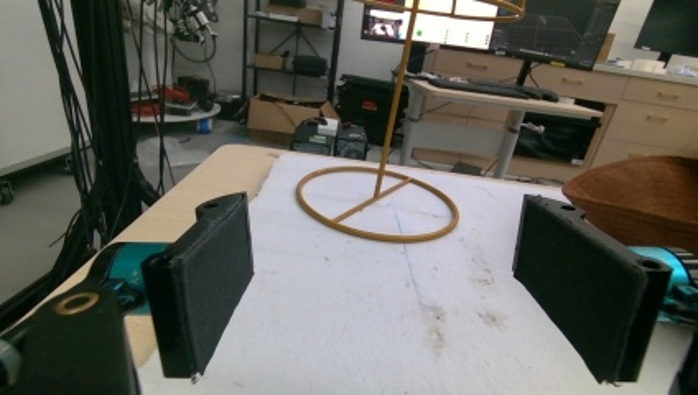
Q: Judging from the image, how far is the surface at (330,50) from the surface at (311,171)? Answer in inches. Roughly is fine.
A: Approximately 112 in.
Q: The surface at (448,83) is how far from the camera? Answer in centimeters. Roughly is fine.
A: Approximately 165 cm.
